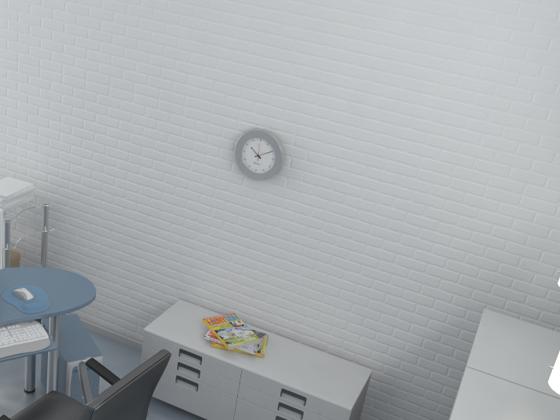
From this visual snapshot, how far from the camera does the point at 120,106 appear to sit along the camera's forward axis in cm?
412

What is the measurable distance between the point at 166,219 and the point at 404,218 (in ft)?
4.69

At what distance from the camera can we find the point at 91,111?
4.20 metres

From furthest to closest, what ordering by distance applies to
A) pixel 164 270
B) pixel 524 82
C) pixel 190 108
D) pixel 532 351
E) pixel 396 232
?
pixel 164 270 > pixel 190 108 > pixel 396 232 > pixel 524 82 > pixel 532 351

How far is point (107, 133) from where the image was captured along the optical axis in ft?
13.8

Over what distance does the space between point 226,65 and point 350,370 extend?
1785mm

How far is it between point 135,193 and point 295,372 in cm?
144

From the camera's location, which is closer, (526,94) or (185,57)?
(526,94)

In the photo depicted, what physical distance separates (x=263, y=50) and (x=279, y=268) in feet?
3.96

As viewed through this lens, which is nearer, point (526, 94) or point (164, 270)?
point (526, 94)

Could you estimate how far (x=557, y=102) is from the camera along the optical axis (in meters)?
3.25

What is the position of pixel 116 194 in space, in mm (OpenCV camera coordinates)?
(-1000, -96, 4315)

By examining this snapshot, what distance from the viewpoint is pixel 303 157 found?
149 inches

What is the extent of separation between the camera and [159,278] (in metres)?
4.38

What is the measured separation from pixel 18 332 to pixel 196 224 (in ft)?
4.07

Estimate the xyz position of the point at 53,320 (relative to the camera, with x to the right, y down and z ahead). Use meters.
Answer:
(-1.14, 0.55, 3.50)

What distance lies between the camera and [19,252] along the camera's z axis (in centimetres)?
477

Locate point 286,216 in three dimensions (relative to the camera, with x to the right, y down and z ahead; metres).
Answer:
(0.03, 0.03, 3.92)

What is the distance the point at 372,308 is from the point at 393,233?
46 centimetres

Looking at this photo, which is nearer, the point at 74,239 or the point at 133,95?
the point at 133,95

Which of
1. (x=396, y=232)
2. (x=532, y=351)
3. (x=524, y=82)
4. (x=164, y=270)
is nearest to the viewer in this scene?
(x=532, y=351)

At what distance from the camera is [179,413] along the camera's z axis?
4050 millimetres

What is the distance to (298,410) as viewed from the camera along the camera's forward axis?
3706 mm
